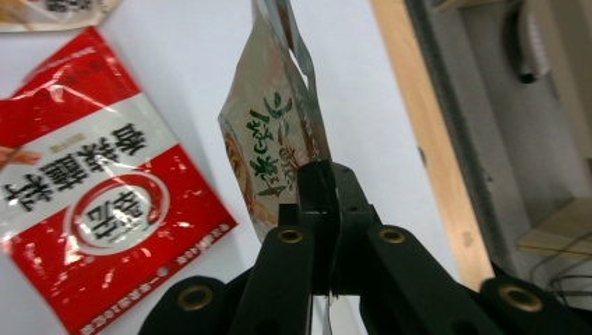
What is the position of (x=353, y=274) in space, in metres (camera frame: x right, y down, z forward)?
(0.015, 0.028, 0.079)

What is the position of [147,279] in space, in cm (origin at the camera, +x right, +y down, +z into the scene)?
(-13.0, 9.9, 26.5)

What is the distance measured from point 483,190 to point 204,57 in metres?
1.402

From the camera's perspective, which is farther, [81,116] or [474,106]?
[474,106]

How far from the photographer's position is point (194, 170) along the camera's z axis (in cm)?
30.1

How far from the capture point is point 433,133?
1.516 ft

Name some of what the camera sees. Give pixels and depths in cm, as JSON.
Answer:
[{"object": "tan pouch", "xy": [275, 147], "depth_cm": 12.9}, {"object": "red packet", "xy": [90, 182], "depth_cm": 26.3}]

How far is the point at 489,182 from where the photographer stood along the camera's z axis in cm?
136.3

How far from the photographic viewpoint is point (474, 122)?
137.1 cm

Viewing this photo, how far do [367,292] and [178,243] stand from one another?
0.247 meters

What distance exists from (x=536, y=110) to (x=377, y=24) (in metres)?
1.586

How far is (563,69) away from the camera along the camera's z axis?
41.83 inches

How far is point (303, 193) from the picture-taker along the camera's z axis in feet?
0.291

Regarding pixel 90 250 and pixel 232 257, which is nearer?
pixel 90 250

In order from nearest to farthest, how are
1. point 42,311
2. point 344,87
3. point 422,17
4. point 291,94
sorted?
point 291,94 < point 42,311 < point 344,87 < point 422,17

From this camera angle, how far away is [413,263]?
0.060 metres

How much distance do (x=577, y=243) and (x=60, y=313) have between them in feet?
5.285

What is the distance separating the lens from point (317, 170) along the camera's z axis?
4.04 inches
